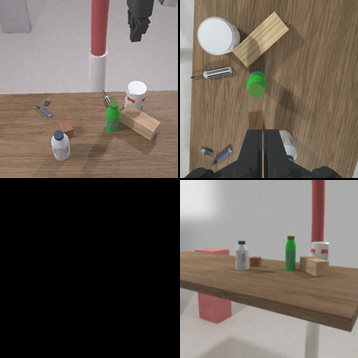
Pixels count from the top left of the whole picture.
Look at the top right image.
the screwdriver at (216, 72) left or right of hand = left
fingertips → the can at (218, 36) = 11.8 inches
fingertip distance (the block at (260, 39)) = 13.5 inches
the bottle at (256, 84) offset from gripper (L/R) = left: 0.5 inches
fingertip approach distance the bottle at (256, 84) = 9.9 inches
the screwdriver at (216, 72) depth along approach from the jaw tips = 14.5 inches
